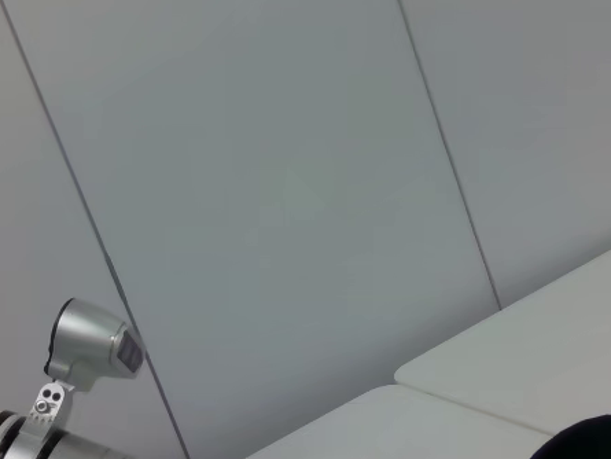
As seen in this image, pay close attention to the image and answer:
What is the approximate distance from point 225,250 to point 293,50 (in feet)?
0.714

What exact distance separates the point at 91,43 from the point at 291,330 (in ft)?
1.157

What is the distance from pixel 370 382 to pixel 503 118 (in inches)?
13.12

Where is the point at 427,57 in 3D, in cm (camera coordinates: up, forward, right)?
(18.9, 91.3, 13.3)

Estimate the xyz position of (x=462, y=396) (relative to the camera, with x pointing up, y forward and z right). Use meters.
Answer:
(-0.150, 0.765, 0.141)

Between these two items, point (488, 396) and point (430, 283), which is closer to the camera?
point (488, 396)

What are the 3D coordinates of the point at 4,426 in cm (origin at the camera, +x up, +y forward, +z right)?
(-11.6, 49.0, -17.7)

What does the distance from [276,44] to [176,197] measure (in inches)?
7.38

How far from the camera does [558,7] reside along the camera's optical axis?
38.28 inches

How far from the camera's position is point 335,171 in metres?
0.881

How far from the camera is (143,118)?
0.798 metres

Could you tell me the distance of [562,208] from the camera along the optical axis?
3.267 ft

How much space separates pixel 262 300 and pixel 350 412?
0.470 ft

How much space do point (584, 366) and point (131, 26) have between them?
514 mm

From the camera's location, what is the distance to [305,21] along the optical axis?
0.855m

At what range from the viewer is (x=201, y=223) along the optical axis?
2.716 feet

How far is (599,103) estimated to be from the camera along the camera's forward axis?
39.56 inches

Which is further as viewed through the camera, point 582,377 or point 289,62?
point 289,62

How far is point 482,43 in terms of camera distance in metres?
0.938

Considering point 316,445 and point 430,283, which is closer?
point 316,445

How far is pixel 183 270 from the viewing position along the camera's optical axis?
2.705ft
